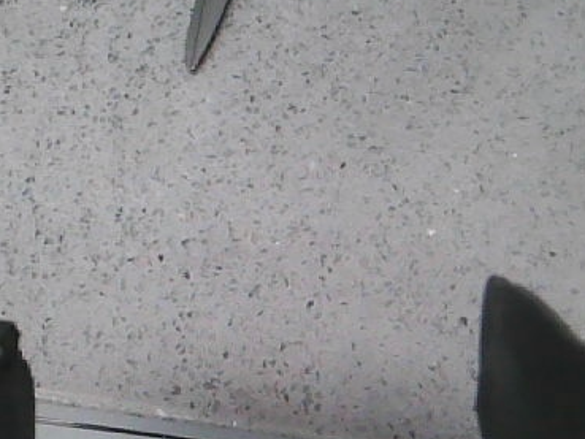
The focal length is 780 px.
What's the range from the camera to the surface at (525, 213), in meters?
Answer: 0.289m.
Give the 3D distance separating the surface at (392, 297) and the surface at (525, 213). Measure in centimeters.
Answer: 6.3cm.
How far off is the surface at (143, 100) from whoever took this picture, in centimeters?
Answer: 27.2cm.
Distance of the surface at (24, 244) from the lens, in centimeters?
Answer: 24.4cm.
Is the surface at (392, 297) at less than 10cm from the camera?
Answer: No.
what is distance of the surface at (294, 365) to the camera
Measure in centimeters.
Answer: 25.1cm.
